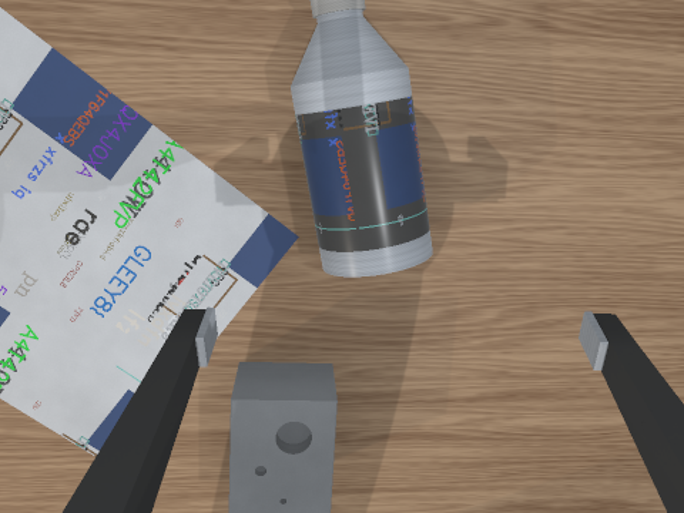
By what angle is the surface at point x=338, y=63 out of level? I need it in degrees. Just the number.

37

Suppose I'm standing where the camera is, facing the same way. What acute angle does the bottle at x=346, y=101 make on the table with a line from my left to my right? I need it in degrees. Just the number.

81

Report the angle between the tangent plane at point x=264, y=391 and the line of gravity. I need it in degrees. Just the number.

0

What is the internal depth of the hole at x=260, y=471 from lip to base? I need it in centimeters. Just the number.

0.5

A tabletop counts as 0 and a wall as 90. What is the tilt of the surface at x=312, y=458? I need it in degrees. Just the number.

0

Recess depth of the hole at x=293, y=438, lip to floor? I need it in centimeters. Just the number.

1.2

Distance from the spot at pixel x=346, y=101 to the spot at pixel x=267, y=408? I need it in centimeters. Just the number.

18.7

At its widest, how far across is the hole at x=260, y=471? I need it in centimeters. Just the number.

0.7

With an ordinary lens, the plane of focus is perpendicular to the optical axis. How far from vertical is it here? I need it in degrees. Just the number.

76

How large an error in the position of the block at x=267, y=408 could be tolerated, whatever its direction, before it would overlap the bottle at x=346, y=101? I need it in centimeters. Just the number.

7.7

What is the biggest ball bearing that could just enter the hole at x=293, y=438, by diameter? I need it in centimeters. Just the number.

2.2

